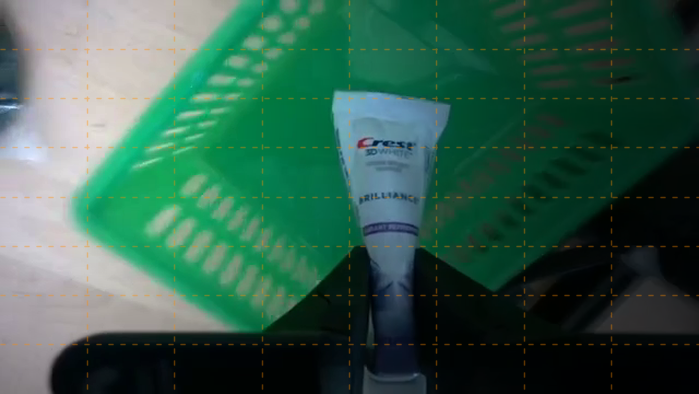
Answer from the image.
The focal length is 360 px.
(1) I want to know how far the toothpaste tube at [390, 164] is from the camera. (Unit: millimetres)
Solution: 96
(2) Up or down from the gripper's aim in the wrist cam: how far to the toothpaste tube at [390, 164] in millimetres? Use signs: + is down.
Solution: -31
